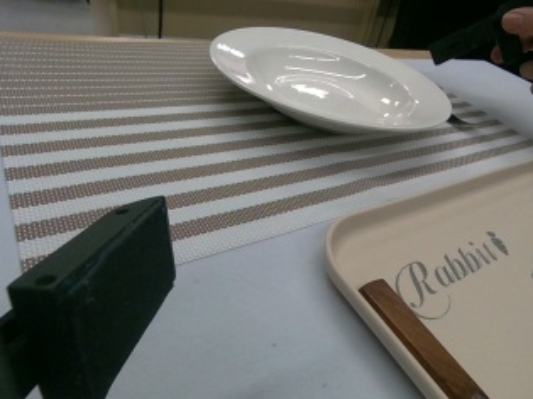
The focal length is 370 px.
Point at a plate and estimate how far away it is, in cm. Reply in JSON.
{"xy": [329, 75], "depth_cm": 38.4}
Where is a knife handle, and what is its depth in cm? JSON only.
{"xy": [417, 342], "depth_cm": 14.7}
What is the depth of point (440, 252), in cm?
21.3
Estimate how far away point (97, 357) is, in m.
0.061
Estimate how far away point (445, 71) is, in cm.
55.9
